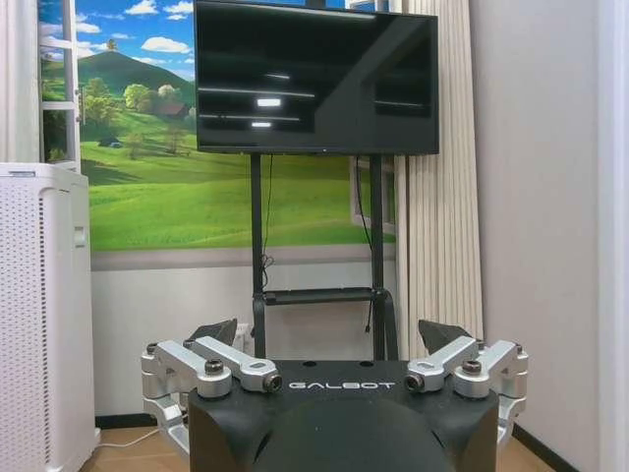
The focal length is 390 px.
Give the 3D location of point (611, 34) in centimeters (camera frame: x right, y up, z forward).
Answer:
(83.0, 56.1, 105.9)

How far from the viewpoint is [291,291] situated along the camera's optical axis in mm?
1656

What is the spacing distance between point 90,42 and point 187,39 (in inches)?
15.53

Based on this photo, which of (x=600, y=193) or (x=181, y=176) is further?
(x=181, y=176)

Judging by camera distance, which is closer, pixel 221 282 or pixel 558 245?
pixel 558 245

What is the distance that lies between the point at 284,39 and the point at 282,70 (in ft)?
0.383

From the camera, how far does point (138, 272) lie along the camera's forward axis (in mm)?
1640

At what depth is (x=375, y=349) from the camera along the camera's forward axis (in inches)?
65.57

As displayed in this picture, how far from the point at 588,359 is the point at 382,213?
36.44 inches

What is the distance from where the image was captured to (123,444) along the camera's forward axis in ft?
4.941

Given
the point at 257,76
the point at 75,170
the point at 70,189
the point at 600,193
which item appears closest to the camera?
the point at 600,193

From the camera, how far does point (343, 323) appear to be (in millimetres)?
1753

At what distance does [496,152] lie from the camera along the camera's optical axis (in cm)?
157.8

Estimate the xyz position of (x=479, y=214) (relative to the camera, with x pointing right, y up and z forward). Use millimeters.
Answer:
(746, 103, 1704)

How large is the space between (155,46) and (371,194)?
1.119 meters

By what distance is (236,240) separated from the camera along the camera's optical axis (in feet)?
5.538

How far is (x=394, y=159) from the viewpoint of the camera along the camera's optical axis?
1673 millimetres

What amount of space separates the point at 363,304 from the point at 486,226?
0.636 metres

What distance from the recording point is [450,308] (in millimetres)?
1656

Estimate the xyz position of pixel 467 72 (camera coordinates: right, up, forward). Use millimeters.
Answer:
(675, 716, 1652)

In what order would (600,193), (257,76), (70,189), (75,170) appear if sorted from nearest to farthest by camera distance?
(600,193) → (70,189) → (257,76) → (75,170)

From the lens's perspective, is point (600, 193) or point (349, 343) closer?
point (600, 193)

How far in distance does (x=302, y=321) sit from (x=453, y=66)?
4.242 ft
